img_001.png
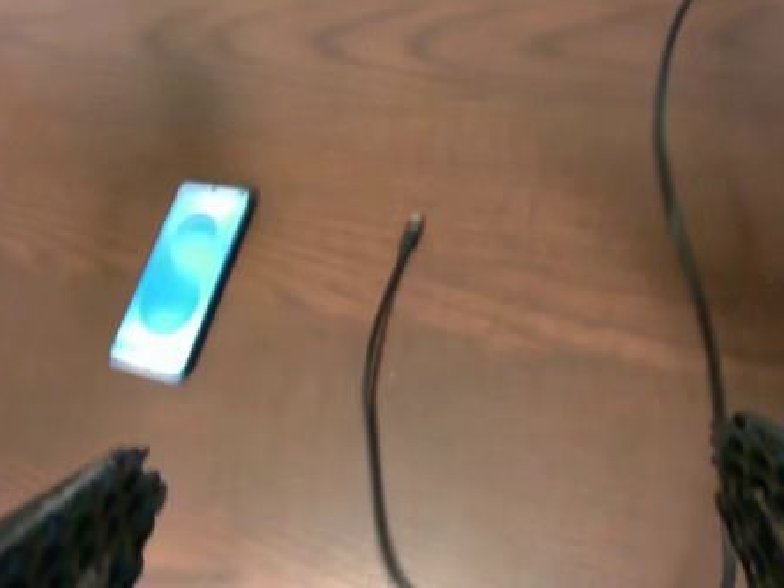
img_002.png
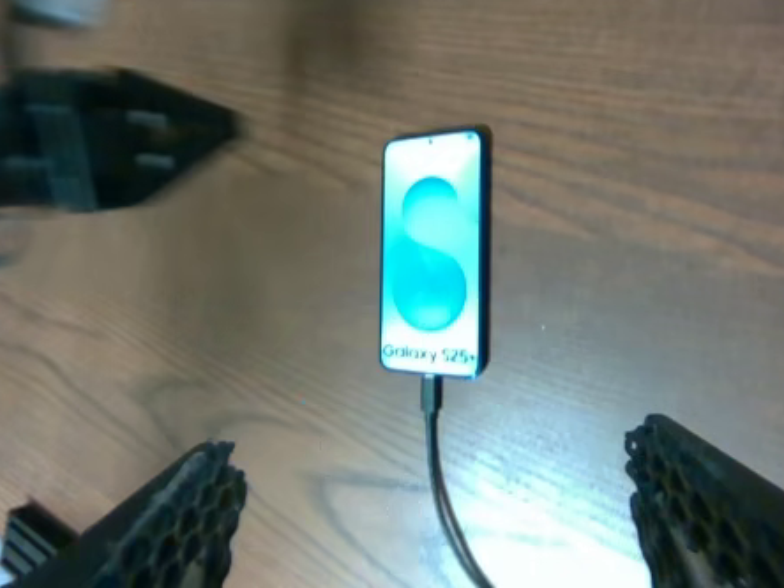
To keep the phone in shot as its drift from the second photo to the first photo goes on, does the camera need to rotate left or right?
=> left
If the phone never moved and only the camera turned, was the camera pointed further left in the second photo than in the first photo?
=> yes
